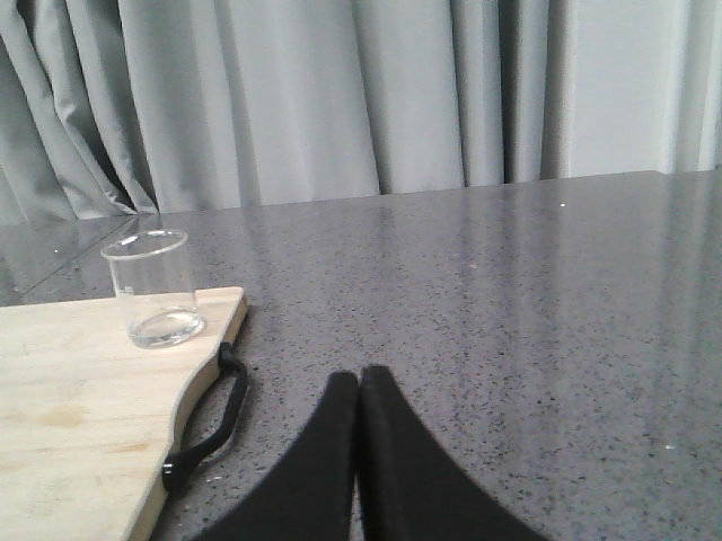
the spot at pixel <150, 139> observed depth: 693 millimetres
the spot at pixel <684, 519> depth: 205 millimetres
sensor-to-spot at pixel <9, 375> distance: 320 millimetres
